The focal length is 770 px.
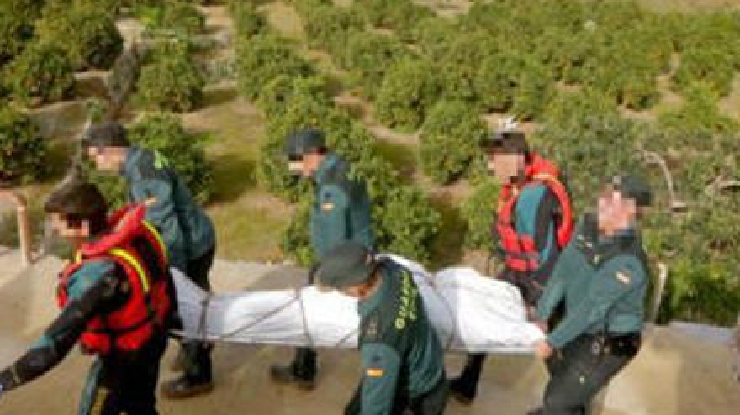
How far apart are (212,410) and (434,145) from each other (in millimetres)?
9177

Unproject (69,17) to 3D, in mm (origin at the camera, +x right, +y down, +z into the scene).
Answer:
(-7791, -4938, 19377)

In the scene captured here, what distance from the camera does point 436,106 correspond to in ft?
48.1

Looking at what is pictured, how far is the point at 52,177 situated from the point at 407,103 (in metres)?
7.28

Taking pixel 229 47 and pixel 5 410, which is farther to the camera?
pixel 229 47

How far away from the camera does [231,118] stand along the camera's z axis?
1722cm

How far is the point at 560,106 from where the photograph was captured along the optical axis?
1498cm

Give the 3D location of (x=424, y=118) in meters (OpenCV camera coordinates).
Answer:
(1.19, -1.97, 16.70)

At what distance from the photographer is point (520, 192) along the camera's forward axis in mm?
4846

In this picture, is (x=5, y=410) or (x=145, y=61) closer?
(x=5, y=410)

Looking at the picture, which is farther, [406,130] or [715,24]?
[715,24]

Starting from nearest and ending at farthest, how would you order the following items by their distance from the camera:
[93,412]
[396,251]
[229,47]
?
[93,412]
[396,251]
[229,47]

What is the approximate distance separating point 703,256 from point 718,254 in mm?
318

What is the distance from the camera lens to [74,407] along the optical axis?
208 inches

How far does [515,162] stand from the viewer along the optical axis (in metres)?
4.72

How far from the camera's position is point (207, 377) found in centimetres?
554

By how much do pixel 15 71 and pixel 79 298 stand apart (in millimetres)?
15179

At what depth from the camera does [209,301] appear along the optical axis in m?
5.03

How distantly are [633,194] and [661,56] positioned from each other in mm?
18761

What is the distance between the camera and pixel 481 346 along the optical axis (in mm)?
4839

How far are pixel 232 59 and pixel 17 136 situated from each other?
28.7ft

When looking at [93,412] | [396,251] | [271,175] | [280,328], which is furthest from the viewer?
[271,175]

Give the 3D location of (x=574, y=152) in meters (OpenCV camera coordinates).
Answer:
(2.93, -0.81, 11.07)
